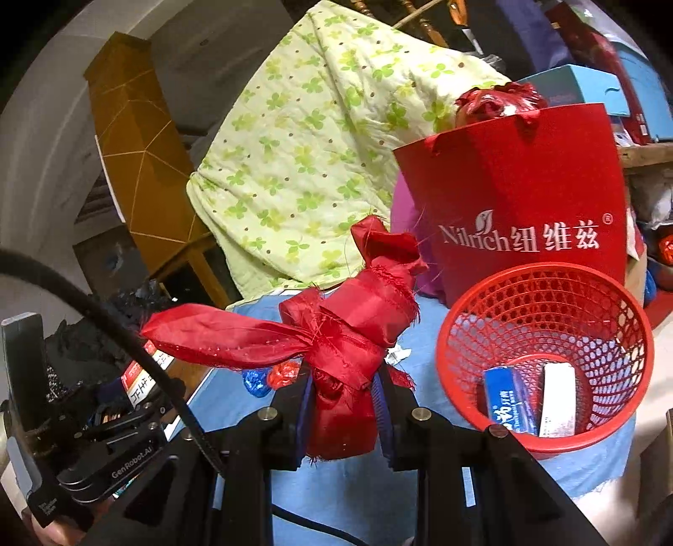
**Is the surface at (456, 389) more remote from the camera than the surface at (194, 278)? Yes or no?**
no

**Measure the straight-line distance from the surface at (408, 306) to the surface at (309, 174). Use cm.**
110.0 centimeters

**The surface at (218, 440) vs the surface at (408, 306): is the first one nearer the camera? Yes or no?**
yes

**what is distance of the surface at (247, 215) to the camera
Use cm.**
113.9 centimeters

**How far is the surface at (456, 389) away from the surface at (247, 215), in cm?**
118.9 centimeters

